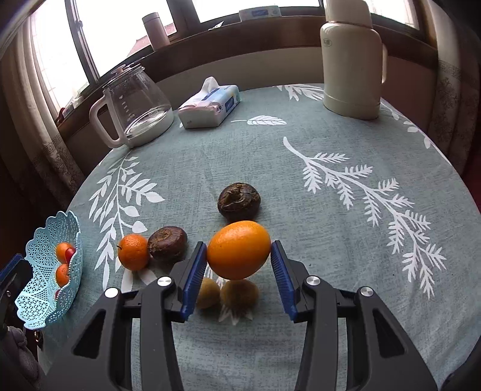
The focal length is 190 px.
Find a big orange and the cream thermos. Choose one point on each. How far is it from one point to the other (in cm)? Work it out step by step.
Big orange: pixel (239, 250), depth ≈ 10.9 cm
Cream thermos: pixel (350, 60), depth ≈ 20.2 cm
Gap in the image plane ≈ 32.2 cm
Depth gap = 20.2 − 10.9 = 9.3 cm
Straight-line distance = √(gap in the image plane² + depth gap²) = √(32.2² + 9.3²) = 33.5 cm
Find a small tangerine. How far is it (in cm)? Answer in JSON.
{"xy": [133, 252], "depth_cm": 16.0}
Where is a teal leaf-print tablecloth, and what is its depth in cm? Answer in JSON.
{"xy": [331, 241], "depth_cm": 14.8}
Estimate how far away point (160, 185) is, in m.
0.260
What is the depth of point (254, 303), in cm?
13.2
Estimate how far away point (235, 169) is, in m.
0.240
